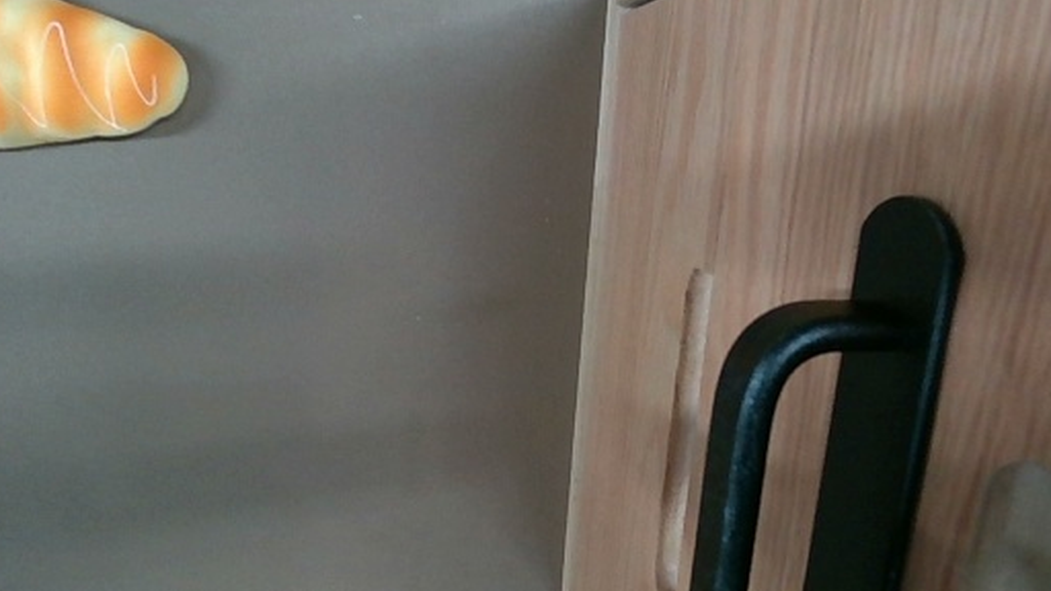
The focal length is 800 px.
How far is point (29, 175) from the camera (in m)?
0.336
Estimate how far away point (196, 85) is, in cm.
34.2
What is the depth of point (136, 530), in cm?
38.5
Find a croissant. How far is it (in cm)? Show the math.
Position in the image: (44, 62)
Opposite edges: (64, 1), (64, 142)
Size in the image = 142 - 1 = 141 px
True size ≈ 5.4 cm
Distance from the camera = focal length * true size / size in the image = 800 * 5.4 / 141 = 30.6 cm
